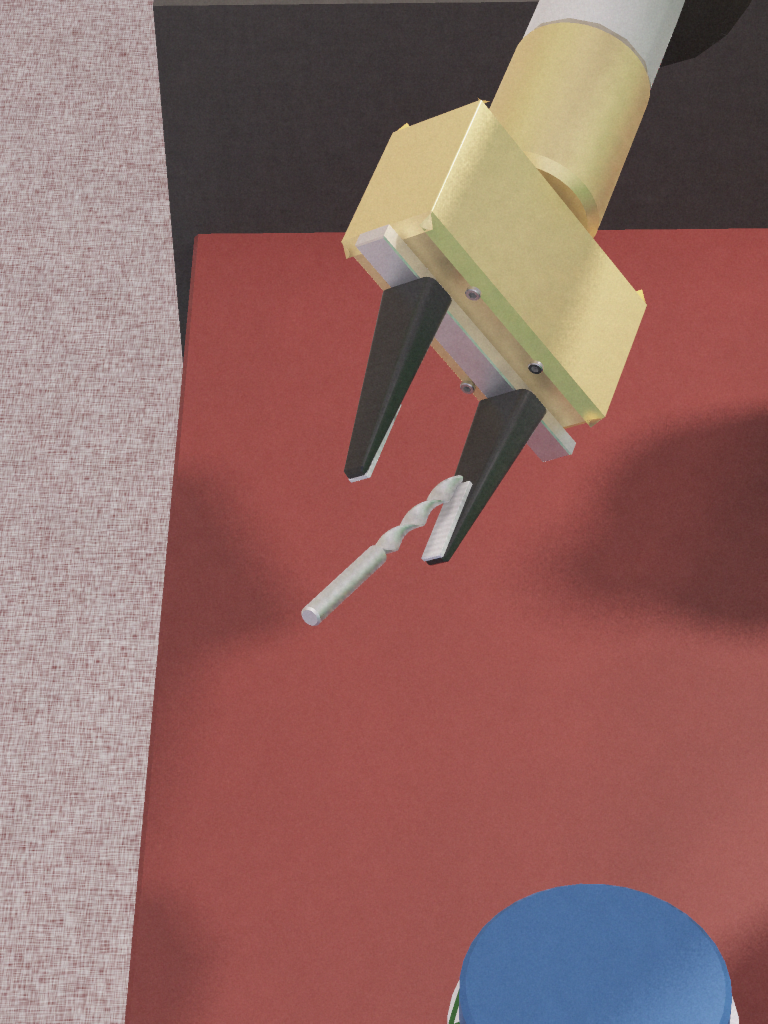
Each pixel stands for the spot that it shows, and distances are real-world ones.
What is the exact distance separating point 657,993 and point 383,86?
1.740 feet

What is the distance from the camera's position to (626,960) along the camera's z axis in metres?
0.874

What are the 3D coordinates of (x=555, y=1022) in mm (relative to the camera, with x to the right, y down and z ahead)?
(50, 149, 858)

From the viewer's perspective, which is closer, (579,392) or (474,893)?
(579,392)

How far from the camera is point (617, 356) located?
945 millimetres

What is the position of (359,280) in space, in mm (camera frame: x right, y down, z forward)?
(-11, -103, 1304)

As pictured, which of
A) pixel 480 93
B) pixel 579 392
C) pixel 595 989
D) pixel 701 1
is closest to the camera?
pixel 595 989

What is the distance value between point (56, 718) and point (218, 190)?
44.93 inches

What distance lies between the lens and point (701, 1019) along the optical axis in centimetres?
85.8

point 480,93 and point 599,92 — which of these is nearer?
point 599,92

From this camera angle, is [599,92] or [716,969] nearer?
[716,969]

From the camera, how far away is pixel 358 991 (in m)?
1.015

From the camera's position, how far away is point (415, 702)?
1.115 m

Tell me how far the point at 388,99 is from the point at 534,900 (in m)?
0.491

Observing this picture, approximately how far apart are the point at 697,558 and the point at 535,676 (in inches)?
3.64

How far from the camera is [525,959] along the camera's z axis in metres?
0.875

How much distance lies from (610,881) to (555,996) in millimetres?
187

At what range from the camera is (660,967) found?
87.2 centimetres

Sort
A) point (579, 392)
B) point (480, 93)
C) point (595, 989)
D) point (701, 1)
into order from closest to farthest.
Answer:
1. point (595, 989)
2. point (579, 392)
3. point (701, 1)
4. point (480, 93)

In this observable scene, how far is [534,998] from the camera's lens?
86.4 cm

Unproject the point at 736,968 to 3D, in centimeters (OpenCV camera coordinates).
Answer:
(12.2, 15.8, 102.0)

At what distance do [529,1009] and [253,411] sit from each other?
0.434m

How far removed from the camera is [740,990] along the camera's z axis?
101.3cm
